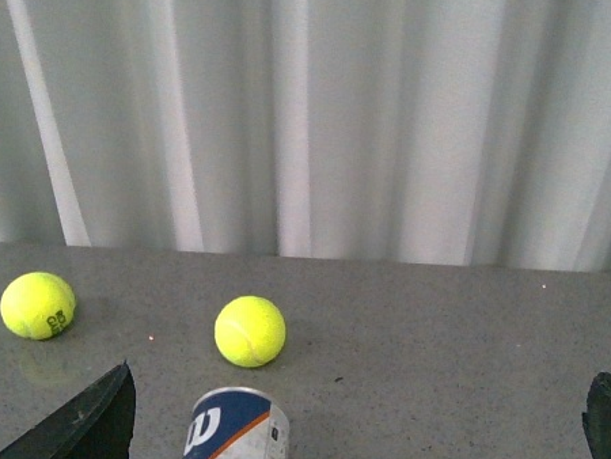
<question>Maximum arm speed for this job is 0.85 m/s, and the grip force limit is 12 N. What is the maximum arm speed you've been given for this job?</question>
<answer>0.85 m/s</answer>
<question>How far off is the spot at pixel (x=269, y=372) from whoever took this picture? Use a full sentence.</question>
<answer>Along the camera's viewing axis, the spot at pixel (x=269, y=372) is 51.6 centimeters out.</answer>
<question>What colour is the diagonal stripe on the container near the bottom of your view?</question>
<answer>Orange</answer>
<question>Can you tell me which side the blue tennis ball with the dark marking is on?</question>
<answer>The ball with the dark marking is on the left, but it is yellow-green, not blue.</answer>
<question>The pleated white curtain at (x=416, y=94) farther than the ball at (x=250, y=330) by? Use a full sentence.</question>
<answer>Seen from the camera, the pleated white curtain at (x=416, y=94) lies further off than the ball at (x=250, y=330) by about 13.2 centimeters.</answer>
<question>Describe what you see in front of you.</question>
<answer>Two tennis balls rest on a speckled dark grey surface, one at the far left and one closer to the middle. Nearer to me, a container with white, dark blue and orange on it is cut off by the bottom of the view, between two black gripper fingers. A pale pleated curtain hangs behind everything.</answer>
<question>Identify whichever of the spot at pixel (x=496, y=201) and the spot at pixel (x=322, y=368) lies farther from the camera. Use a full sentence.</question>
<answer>Of the two, the spot at pixel (x=496, y=201) and the spot at pixel (x=322, y=368), the farther is the spot at pixel (x=496, y=201).</answer>
